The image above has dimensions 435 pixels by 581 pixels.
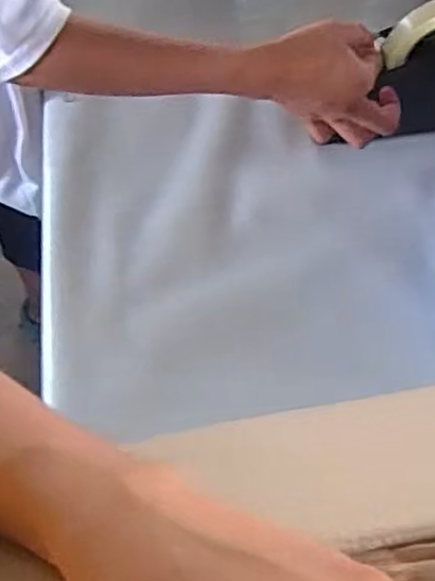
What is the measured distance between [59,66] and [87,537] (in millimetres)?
447

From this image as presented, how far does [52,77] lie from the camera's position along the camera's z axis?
0.580 metres

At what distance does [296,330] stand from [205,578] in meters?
0.430

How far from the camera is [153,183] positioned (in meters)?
0.696

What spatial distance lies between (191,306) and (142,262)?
0.216ft

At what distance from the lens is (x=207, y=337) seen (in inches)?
24.75

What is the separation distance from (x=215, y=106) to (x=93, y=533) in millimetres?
558

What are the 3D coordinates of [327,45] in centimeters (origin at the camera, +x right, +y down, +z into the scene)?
(9.0, -20.1, 56.5)

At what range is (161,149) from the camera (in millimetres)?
709

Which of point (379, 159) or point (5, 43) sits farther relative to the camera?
point (379, 159)

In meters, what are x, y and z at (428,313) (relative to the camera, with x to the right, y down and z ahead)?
(0.179, 0.018, 0.618)

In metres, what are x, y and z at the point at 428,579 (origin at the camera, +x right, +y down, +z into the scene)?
(0.069, 0.094, 0.247)

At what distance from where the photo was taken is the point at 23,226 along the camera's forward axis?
1439mm

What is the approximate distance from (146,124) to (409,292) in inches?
12.30

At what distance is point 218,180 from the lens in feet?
2.232

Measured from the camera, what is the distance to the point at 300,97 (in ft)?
1.916

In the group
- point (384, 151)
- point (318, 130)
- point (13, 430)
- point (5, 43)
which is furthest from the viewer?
point (384, 151)

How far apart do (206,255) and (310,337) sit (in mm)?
121

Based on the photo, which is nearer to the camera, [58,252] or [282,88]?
[282,88]

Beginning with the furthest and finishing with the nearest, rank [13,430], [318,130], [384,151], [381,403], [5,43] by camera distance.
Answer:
[384,151] > [318,130] > [5,43] > [381,403] > [13,430]

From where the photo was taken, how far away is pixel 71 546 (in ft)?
0.718

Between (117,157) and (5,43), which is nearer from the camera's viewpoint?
(5,43)

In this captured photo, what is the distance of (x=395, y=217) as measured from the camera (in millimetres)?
662
